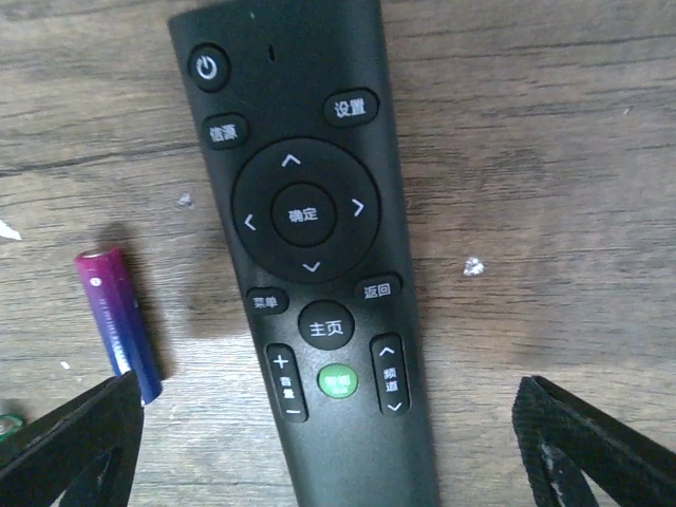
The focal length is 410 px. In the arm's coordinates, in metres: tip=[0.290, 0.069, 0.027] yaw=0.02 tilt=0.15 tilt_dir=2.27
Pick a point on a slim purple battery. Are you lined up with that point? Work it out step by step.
Slim purple battery: at (107, 282)
Where the gripper would land: (343, 398)
Error right in the image ≈ -0.058 m
Error up in the image ≈ 0.025 m
Image right, in the arm's axes = (cos(yaw), sin(yaw)) = (cos(0.02), sin(0.02)) = (1.000, 0.020)
Image up, in the arm's axes = (-sin(yaw), cos(yaw)) = (-0.020, 1.000)
Move = error right · image right + error up · image up = -0.058 · (1.000, 0.020) + 0.025 · (-0.020, 1.000) = (-0.059, 0.024) m
Goal = tip + move = (0.290, 0.069) + (-0.059, 0.024) = (0.231, 0.093) m
Length of the move = √((-0.059)² + 0.024²) = 0.064 m
Lined up (within 0.02 m)? 0.064 ≥ 0.02, so no
